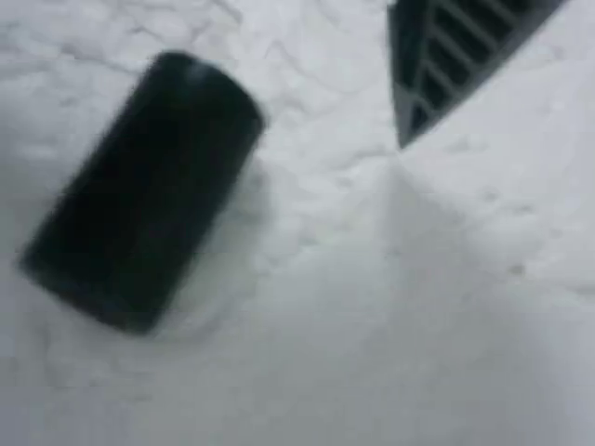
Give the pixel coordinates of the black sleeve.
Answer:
(139, 196)

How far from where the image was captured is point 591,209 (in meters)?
0.104
